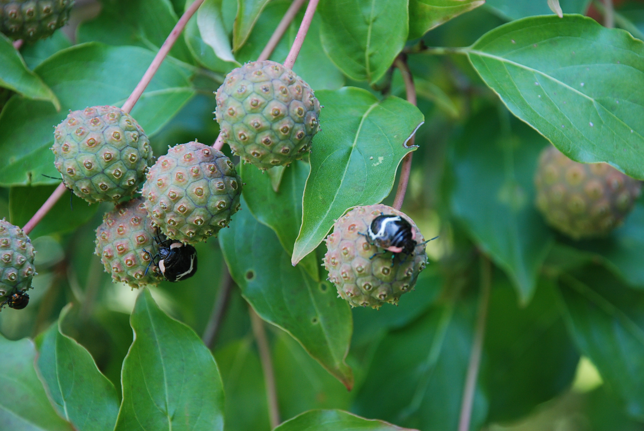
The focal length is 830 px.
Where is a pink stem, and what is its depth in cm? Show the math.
Location: (407, 157)
Opposite edges: (399, 209), (405, 58)
Size in pixels = sqrt((405 - 399)**2 + (209 - 58)**2) = 151 px
True size ~ 2.8 cm
Depth = focal length * true size / size in pixels = 830 * 2.8 / 151 = 15.4 cm
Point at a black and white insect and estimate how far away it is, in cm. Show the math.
Location: (393, 235)
Opposite edges: (369, 228), (434, 239)
Size in pixels = sqrt((434 - 369)**2 + (239 - 228)**2) = 66 px
True size ~ 1.0 cm
Depth = focal length * true size / size in pixels = 830 * 1.0 / 66 = 12.6 cm
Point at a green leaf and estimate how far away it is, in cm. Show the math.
Location: (502, 195)
Opposite edges: (484, 109), (525, 303)
Size in pixels = sqrt((525 - 484)**2 + (303 - 109)**2) = 198 px
True size ~ 5.0 cm
Depth = focal length * true size / size in pixels = 830 * 5.0 / 198 = 21.0 cm
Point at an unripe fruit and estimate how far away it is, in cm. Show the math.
Location: (266, 114)
Opposite edges: (237, 69), (297, 159)
Size in pixels = sqrt((297 - 237)**2 + (159 - 69)**2) = 108 px
True size ~ 1.7 cm
Depth = focal length * true size / size in pixels = 830 * 1.7 / 108 = 13.1 cm
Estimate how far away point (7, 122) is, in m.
0.156
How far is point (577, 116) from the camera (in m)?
0.146
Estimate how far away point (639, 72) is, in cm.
14.9
